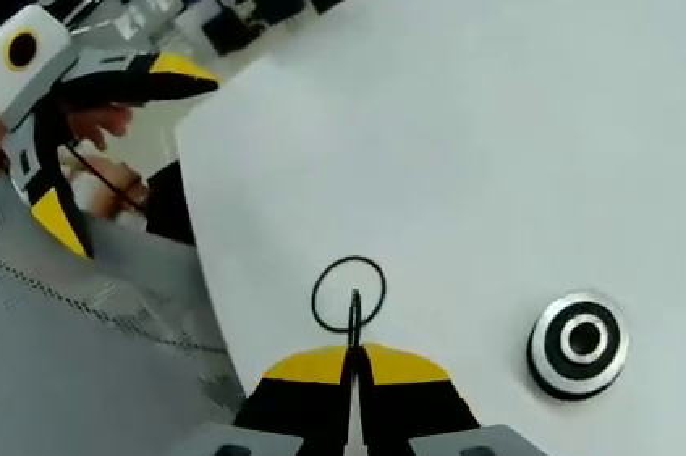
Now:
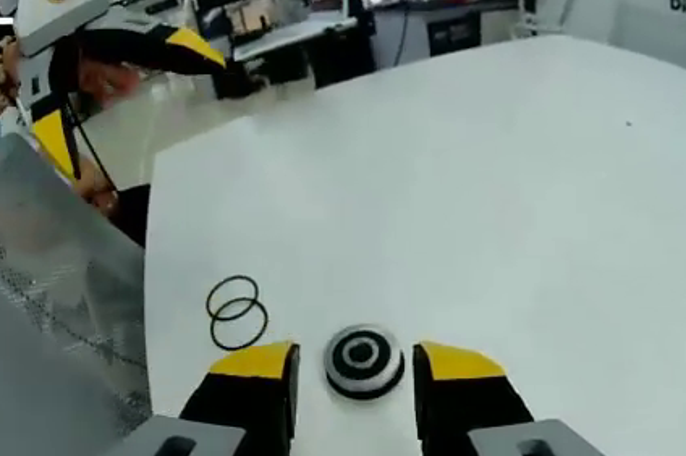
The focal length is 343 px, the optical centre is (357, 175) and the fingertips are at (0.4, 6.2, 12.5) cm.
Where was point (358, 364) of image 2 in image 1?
[580, 357]
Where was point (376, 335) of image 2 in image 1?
[591, 309]
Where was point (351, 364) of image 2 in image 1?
[571, 357]
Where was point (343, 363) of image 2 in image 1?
[560, 354]
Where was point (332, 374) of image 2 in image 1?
[543, 371]
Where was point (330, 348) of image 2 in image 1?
[541, 335]
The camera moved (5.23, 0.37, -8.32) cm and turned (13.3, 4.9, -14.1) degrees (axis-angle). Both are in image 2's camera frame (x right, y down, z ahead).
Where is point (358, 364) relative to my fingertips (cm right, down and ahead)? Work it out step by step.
Same point in image 1: (580, 357)
Lens distortion: too large to triangulate
Depth ≈ 15.6 cm
Right of the camera ≈ 0.1 cm
Down from the camera ≈ 9.7 cm
From the fingertips = (right, down, depth) - fingertips = (0.1, 9.7, 15.6) - (0.4, 6.2, 12.5) = (-0.3, 3.5, 3.1) cm
Would closing now pinch that exact spot? no
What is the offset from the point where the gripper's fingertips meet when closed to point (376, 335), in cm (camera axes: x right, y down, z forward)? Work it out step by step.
Same point in image 1: (591, 309)
Lens distortion: too large to triangulate
Depth ≈ 17.1 cm
Right of the camera ≈ 1.0 cm
Down from the camera ≈ 8.7 cm
From the fingertips = (right, down, depth) - fingertips = (1.0, 8.7, 17.1) - (0.4, 6.2, 12.5) = (0.6, 2.5, 4.6) cm
Would closing now pinch that exact spot? no
